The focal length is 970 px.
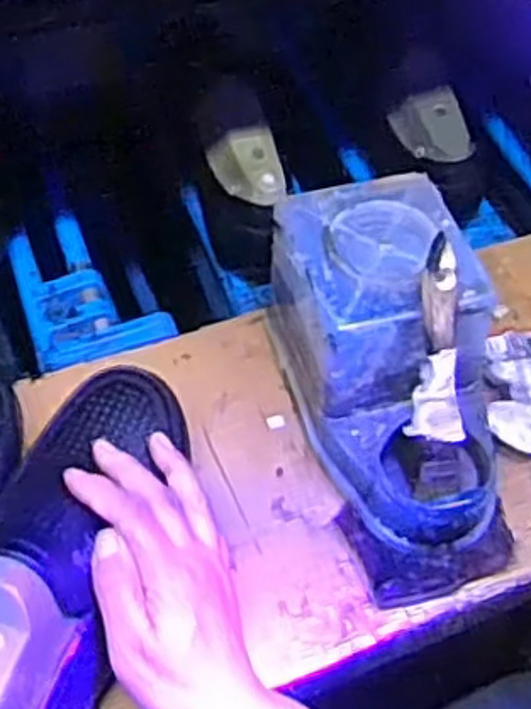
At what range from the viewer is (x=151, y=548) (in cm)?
47.5

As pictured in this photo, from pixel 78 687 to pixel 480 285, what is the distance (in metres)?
0.290

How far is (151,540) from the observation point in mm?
478

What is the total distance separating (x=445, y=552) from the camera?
1.760 ft

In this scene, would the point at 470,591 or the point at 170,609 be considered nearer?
the point at 170,609

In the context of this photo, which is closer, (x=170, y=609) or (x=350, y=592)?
(x=170, y=609)

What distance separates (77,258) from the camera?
28.92 inches

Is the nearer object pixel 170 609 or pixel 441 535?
pixel 170 609

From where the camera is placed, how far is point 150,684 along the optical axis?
1.484ft

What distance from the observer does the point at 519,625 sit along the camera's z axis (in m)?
1.099

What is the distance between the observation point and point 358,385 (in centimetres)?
54.7

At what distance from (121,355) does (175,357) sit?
0.035m

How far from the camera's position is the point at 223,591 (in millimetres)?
490

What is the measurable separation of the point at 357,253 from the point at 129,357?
0.179 meters

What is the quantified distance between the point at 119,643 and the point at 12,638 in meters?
0.051

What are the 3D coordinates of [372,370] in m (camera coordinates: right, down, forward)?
(0.060, 0.009, 0.536)

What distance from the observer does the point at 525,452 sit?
22.82 inches

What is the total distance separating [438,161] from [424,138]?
24 millimetres

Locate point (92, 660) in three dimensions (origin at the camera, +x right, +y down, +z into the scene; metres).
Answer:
(-0.083, 0.148, 0.480)

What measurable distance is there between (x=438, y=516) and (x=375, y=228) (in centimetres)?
16.6

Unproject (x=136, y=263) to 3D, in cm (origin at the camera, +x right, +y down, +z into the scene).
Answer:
(-12.4, -8.8, 94.7)
